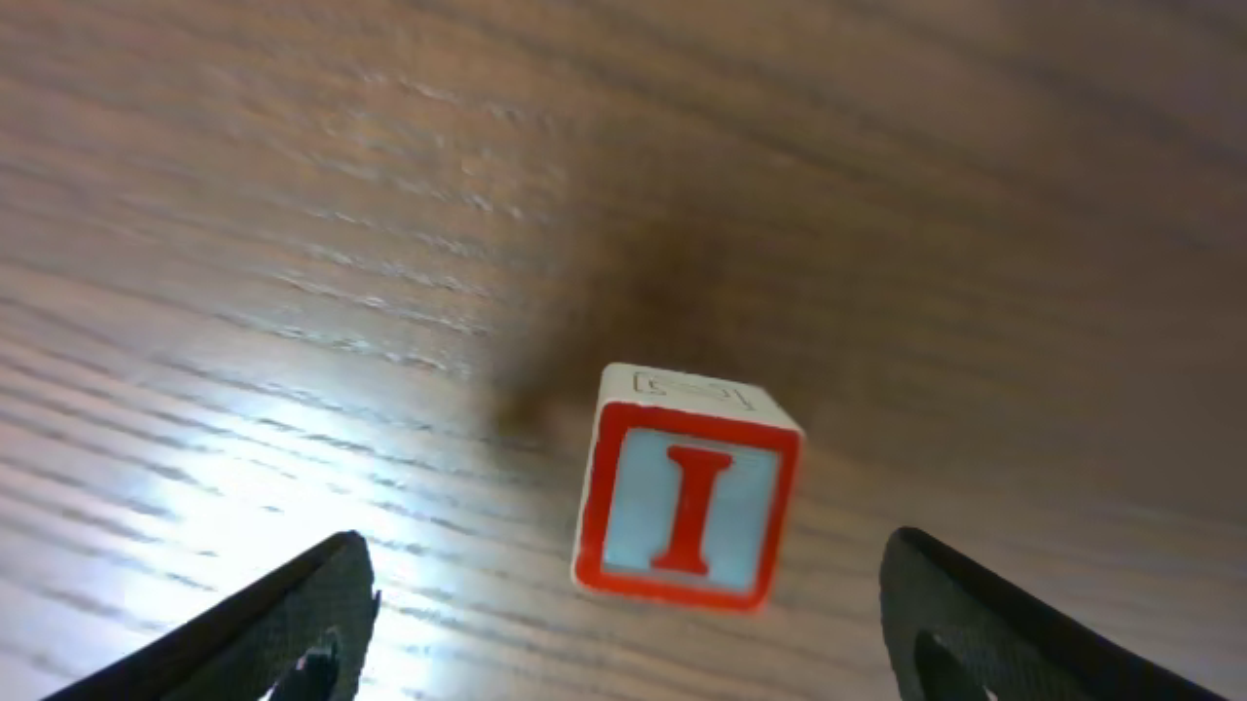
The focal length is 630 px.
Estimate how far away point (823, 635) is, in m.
0.13
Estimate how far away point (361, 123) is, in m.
0.11
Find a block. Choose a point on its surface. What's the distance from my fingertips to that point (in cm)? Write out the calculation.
Where the fingertips would meet: at (616, 579), depth ≈ 9.5 cm
Block: at (694, 450), depth ≈ 9.1 cm
Forward = object depth - fingertip depth = 9.1 - 9.5 = -0.4 cm
Right of the fingertips ≈ 1.1 cm
Down from the fingertips ≈ -2.0 cm
Distance = sqrt(forward^2 + right^2 + down^2) = sqrt((-0.4)^2 + 1.1^2 + (-2.0)^2) = 2.3 cm
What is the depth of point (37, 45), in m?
0.11
